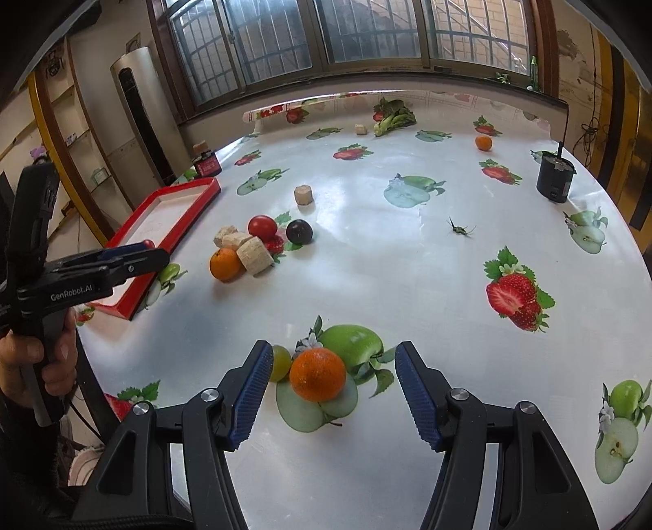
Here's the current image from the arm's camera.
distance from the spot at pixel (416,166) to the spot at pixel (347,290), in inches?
approx. 10.2 inches
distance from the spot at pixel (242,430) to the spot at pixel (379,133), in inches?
approx. 22.0 inches
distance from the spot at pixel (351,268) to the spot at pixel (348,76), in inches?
approx. 54.4 inches
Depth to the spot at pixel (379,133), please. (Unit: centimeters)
approx. 46.8 centimeters
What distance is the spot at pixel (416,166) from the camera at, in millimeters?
approx. 353 millimeters
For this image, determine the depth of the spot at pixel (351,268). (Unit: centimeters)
approx. 23.7 centimeters
